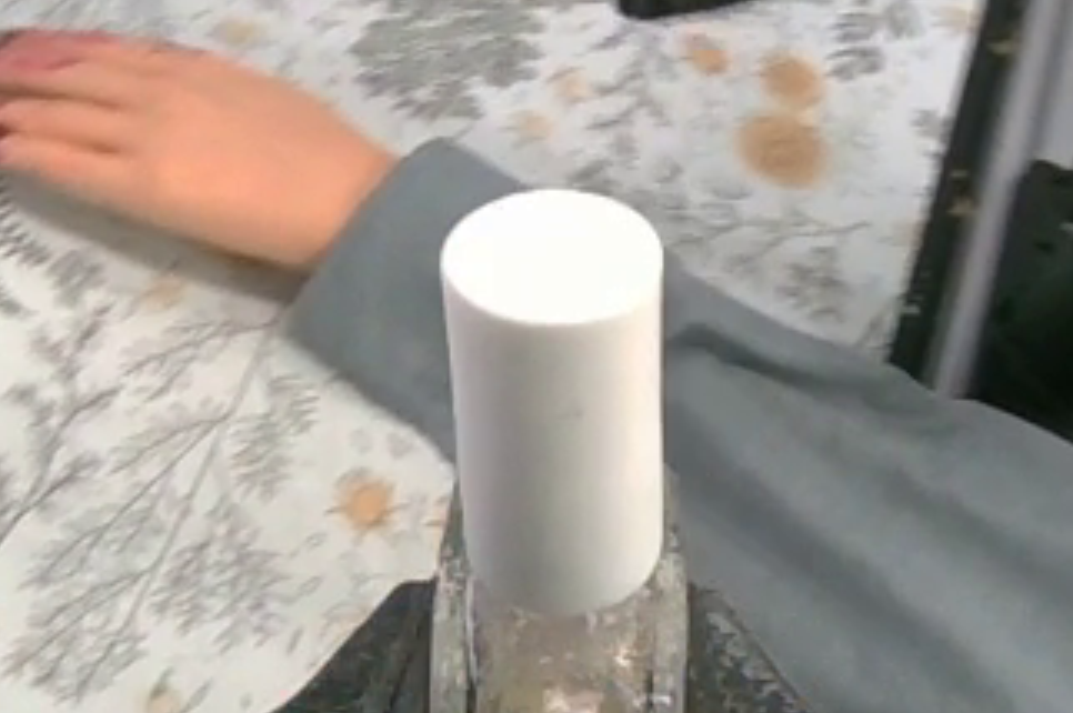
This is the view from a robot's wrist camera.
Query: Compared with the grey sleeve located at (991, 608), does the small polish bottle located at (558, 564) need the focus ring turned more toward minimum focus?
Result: yes
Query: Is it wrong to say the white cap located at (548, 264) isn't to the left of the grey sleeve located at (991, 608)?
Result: yes
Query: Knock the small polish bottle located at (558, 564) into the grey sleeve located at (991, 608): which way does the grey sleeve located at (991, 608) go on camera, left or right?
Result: right
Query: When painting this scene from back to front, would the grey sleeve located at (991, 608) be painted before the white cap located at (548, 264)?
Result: yes
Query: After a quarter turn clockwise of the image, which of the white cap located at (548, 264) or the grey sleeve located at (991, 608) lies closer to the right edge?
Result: the white cap
